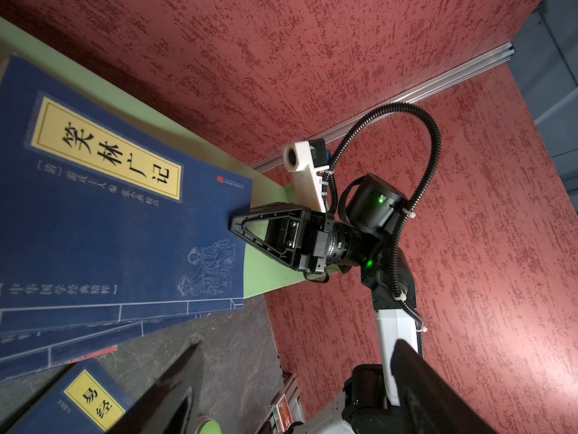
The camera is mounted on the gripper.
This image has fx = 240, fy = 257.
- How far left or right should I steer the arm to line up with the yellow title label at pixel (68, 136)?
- Left by 13.5 cm.
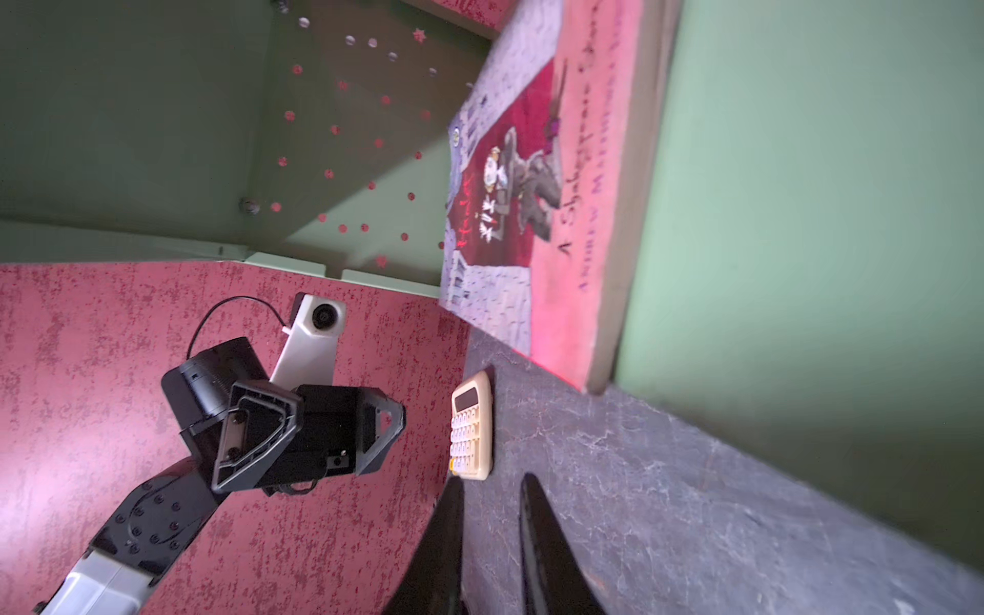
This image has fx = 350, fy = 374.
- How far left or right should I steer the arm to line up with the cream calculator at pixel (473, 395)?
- Left by 2.2 cm.
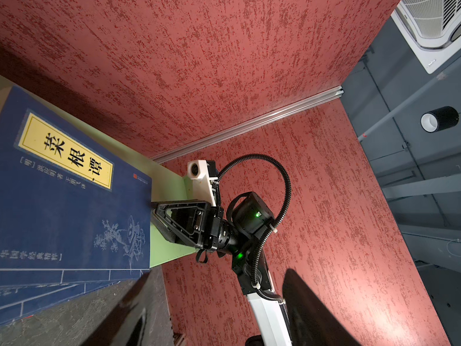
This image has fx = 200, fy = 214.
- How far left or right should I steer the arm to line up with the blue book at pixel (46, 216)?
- Left by 13.3 cm.
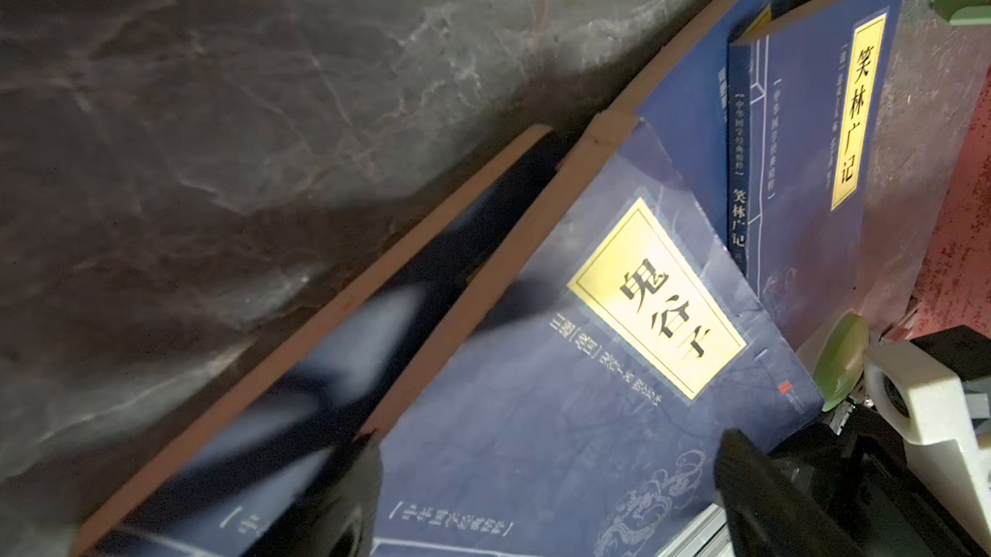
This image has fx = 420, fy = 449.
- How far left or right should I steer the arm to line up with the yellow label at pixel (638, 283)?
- Right by 2.6 cm.
